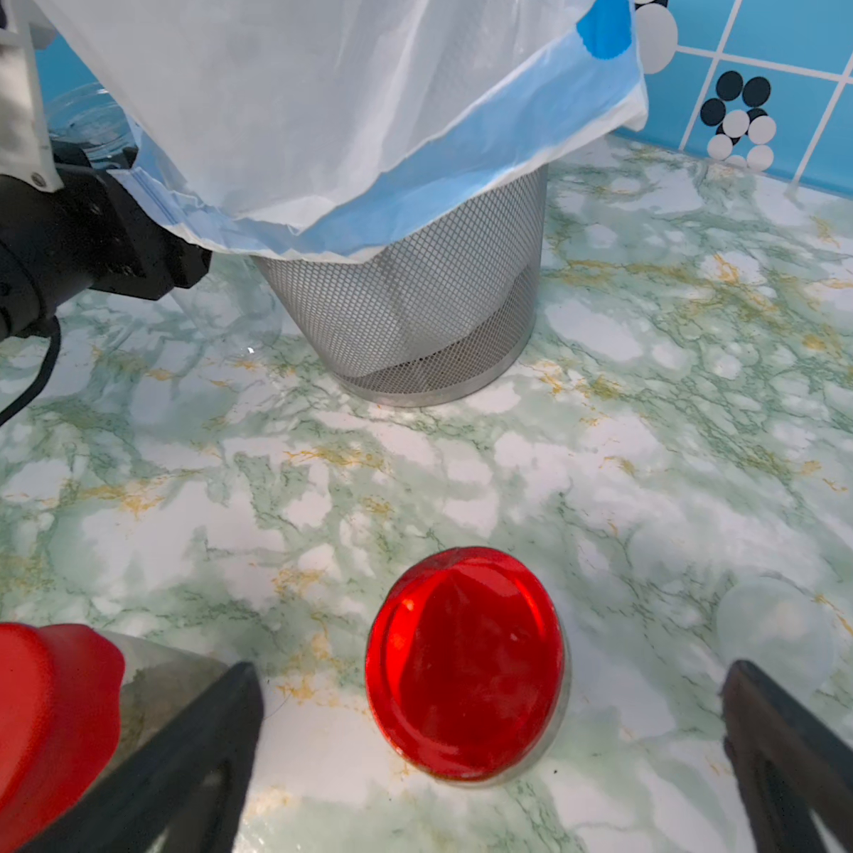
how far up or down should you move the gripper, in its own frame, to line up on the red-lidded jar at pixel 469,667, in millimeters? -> 41 mm down.
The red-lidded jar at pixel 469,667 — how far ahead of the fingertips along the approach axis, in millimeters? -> ~36 mm.
